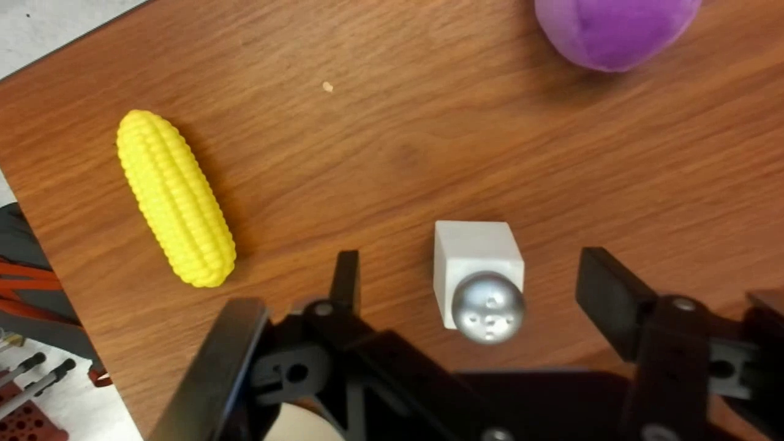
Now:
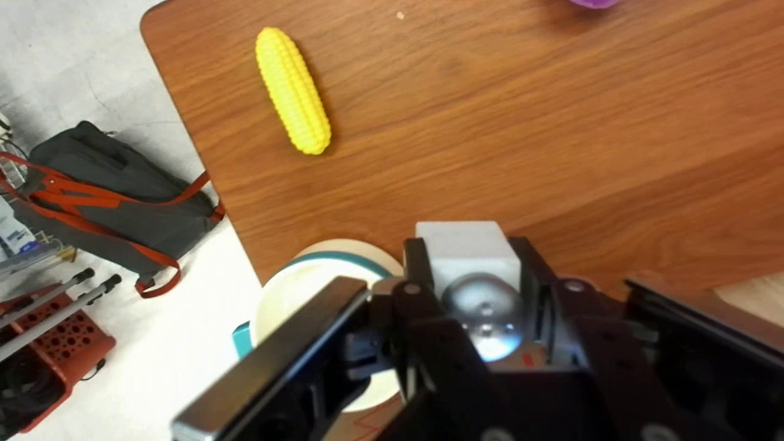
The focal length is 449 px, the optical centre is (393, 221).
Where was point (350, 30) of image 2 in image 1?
[258, 110]
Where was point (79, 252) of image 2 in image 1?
[26, 337]
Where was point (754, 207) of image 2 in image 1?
out of view
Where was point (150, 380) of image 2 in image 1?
out of view
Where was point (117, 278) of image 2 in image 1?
[71, 363]
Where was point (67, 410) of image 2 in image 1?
out of view
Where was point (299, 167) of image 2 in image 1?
[198, 299]
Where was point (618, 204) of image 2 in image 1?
hidden
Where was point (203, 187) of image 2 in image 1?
hidden
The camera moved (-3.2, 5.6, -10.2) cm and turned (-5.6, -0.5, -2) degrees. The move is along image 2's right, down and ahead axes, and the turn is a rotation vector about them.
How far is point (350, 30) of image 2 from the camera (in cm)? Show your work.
Same point in image 1: (258, 110)
Lens distortion: small
Without the rotation = (258, 110) rotated by (5.6, 0.5, 2) degrees = (263, 58)
Shift in x = 263 - 350 = -87 px
Pixels from centre = 263 - 393 = -130 px
Depth = (focal length * move right - pixels from centre * move ahead) / shift = (449 * (-3.2) - (-130) * (-10.2)) / (-87) = (-1436.8 - 1326) / (-87) = -2762.8 / (-87) = 31.8 cm
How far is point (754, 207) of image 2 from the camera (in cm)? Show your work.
Same point in image 1: out of view, so can't triangulate
Depth ~ 31.9 cm
